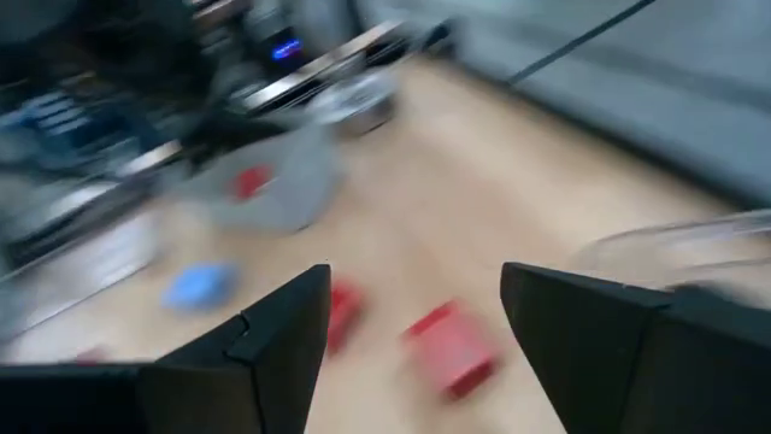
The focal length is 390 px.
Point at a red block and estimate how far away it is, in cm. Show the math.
Location: (455, 356)
Opposite edges: (427, 316), (478, 385)
Span in the image = sqrt((478 - 427)**2 + (385 - 316)**2) = 86 px
Real span ~ 5.9 cm
Distance = focal length * real span / span in the image = 390 * 5.9 / 86 = 26.8 cm
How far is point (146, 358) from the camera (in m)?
0.404
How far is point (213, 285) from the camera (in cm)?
41.5
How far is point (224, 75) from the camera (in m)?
0.380
